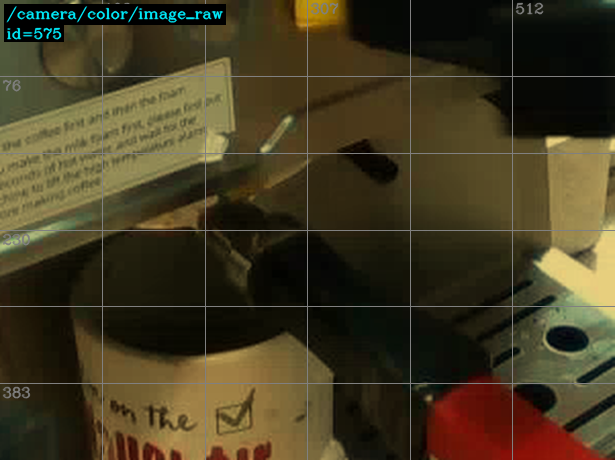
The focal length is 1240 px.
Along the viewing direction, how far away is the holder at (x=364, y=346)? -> 29.7 centimeters
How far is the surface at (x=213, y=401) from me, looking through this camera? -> 37.3 centimeters
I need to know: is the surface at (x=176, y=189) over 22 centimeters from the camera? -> Yep
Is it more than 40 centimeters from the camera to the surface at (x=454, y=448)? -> Nope
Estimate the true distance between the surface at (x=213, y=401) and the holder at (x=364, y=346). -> 8.9 centimeters
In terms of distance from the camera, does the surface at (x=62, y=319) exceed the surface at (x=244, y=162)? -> Yep
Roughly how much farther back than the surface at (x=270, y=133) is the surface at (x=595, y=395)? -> 18.1 centimeters
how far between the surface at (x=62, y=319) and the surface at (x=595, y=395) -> 20.5 centimeters
